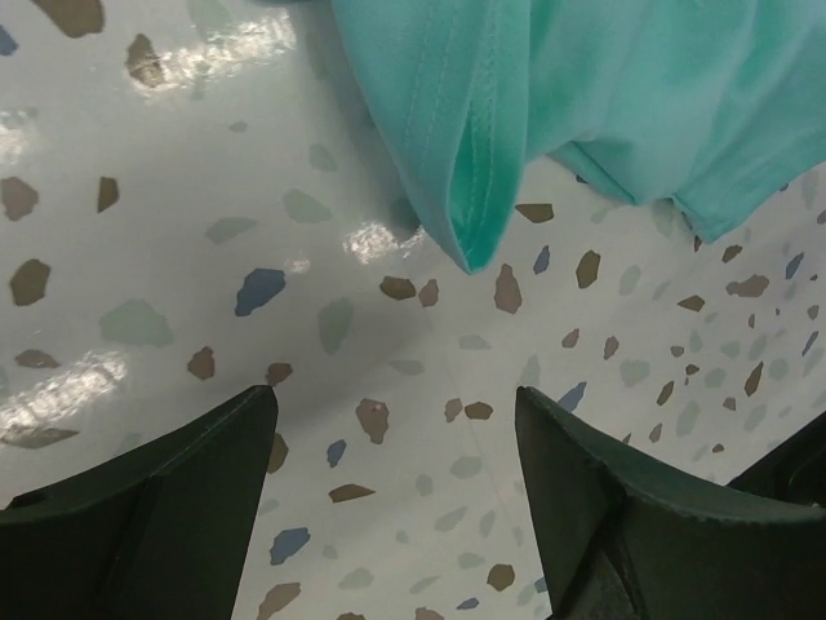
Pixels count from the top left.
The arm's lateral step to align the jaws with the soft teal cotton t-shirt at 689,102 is 3.9 in right.
